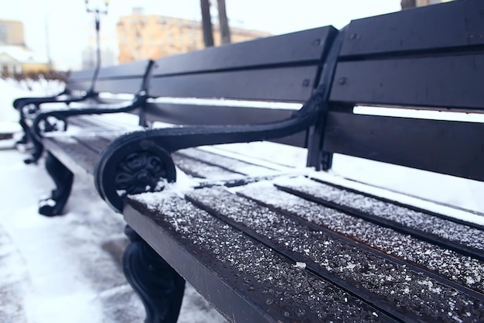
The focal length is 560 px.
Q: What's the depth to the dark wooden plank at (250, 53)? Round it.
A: 2.8 m.
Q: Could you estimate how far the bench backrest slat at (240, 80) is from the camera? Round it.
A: 2.8 m.
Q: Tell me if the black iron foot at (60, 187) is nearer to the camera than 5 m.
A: Yes.
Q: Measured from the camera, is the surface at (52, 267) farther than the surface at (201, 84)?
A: No.
